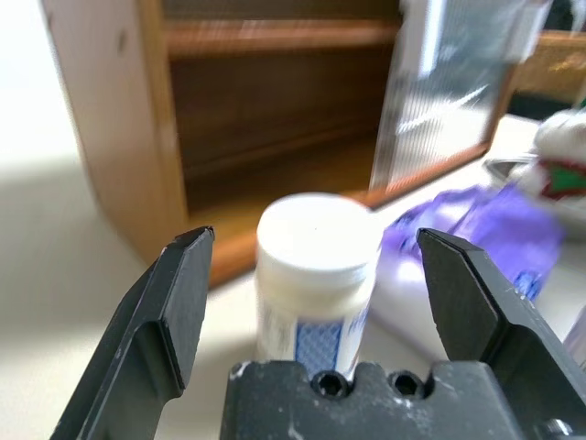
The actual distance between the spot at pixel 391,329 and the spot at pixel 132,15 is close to 0.206 m.
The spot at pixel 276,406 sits 0.057 m from the camera.
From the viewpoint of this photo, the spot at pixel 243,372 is 0.061 m away.
